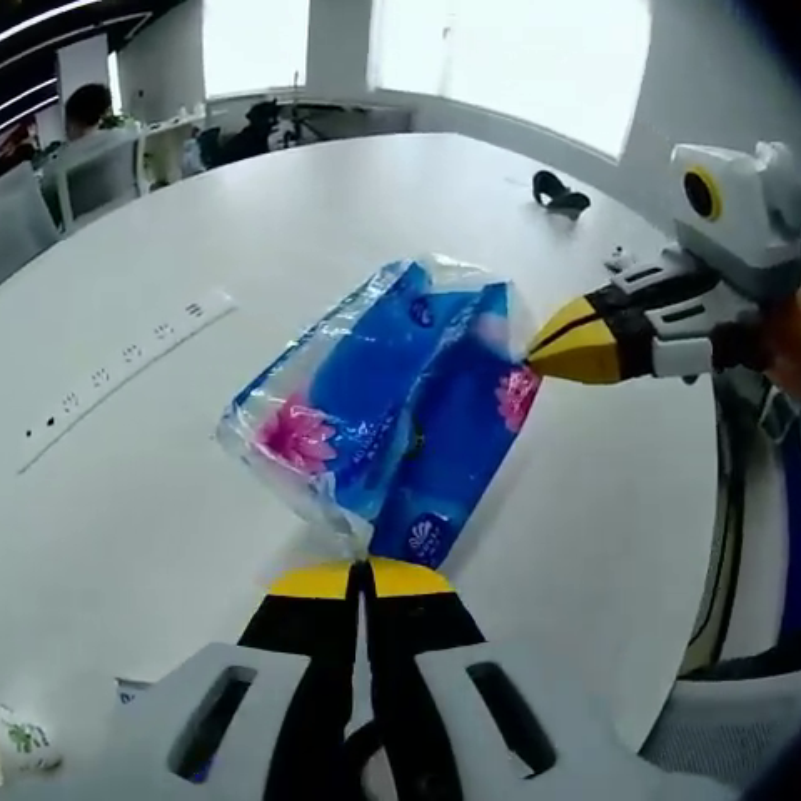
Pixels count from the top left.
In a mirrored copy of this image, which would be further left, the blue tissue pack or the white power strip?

The blue tissue pack.

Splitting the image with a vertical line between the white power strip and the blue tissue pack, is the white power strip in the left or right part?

Left.

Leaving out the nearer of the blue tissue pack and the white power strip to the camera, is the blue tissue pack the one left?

No.

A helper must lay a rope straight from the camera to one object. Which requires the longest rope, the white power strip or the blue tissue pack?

The white power strip.

